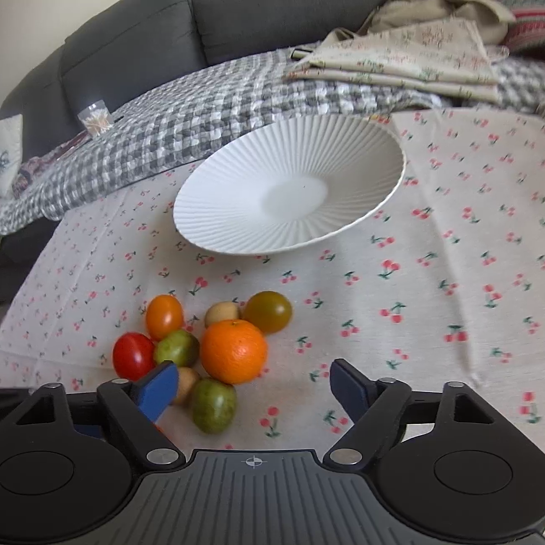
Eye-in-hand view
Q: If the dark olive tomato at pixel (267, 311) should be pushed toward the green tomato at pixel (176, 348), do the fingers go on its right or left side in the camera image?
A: right
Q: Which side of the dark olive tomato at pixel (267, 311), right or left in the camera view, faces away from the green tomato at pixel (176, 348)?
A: right
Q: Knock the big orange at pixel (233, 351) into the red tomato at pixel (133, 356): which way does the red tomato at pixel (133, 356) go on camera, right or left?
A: left
